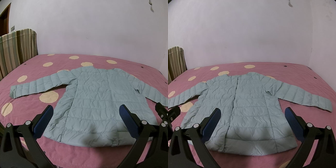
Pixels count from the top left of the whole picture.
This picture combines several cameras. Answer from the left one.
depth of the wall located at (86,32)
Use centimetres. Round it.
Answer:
Estimated at 75 centimetres.
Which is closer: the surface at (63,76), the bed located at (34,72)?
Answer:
Pretty sure it's the surface at (63,76).
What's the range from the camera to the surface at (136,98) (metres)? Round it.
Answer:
Roughly 0.35 metres.
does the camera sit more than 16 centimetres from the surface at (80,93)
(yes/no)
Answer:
Yes
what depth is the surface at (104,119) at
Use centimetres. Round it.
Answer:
26 centimetres from the camera.
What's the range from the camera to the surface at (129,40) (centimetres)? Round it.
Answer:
Close to 69 centimetres.
